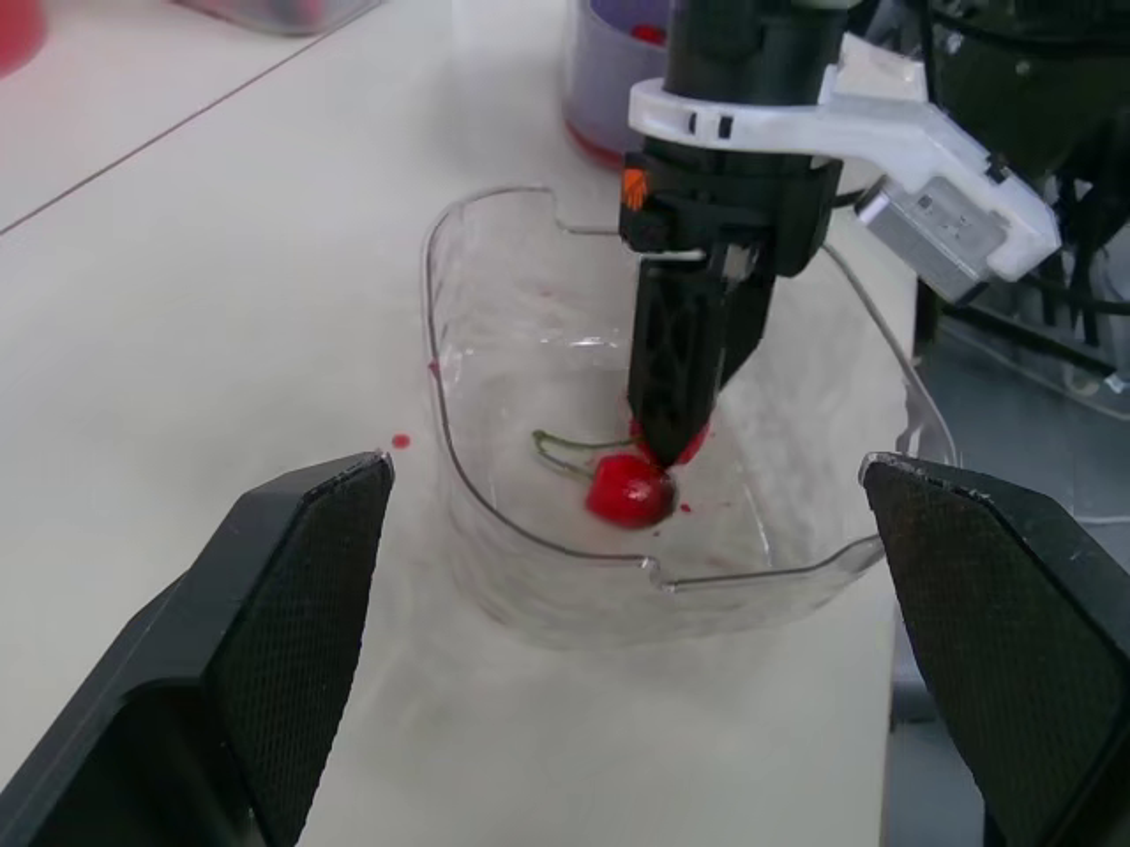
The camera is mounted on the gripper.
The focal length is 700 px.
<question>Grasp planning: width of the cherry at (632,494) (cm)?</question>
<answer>3.1cm.</answer>
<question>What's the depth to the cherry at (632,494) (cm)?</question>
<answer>24.6cm.</answer>
